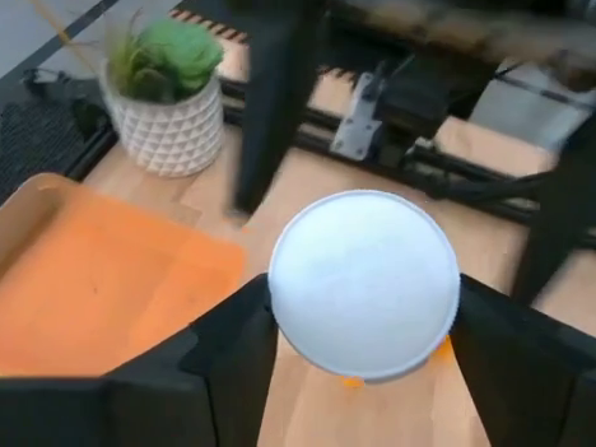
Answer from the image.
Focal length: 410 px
Would the orange tray located at <82, 276> sit on the right once the photo is rotated through 180 degrees?
=> Yes
Is a rightward sweep from the image centre the one that risks meeting the orange tray located at <82, 276>?
=> No
If the robot was trying to centre the green plant located at <166, 57>, did its aim overshoot to the left?
=> No
Would turning the camera left swing it away from or toward the green plant located at <166, 57>?
=> Toward
